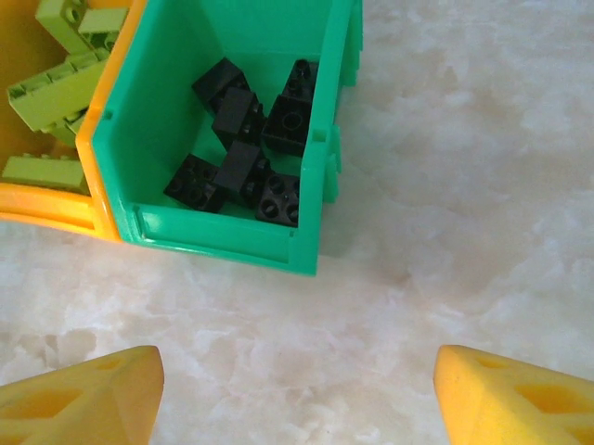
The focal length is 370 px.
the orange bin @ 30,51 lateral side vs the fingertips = left
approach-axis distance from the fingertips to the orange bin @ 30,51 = 8.7 in
